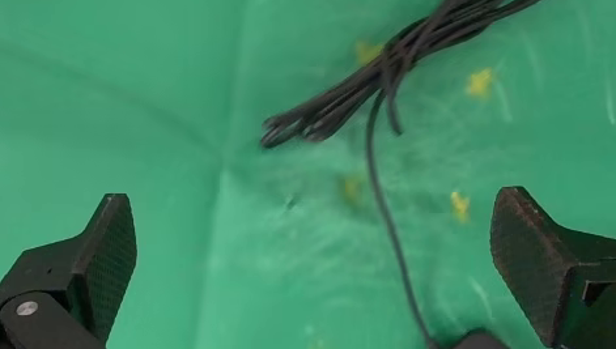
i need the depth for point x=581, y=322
around 0.096 m
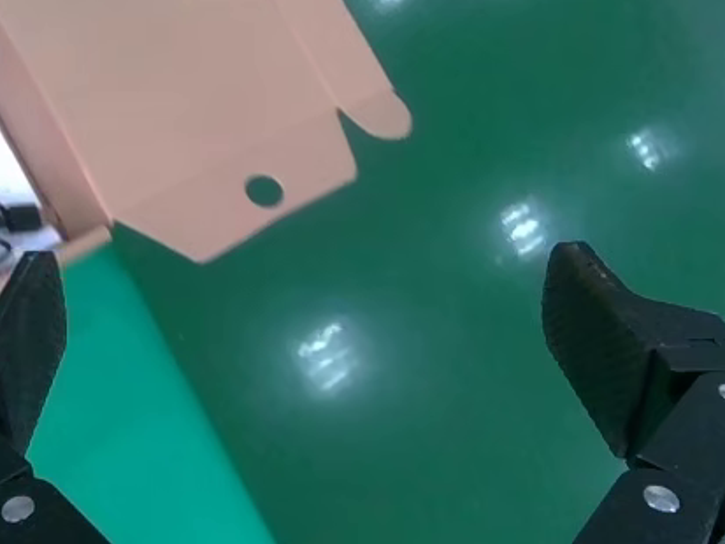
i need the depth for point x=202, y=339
around 0.469 m
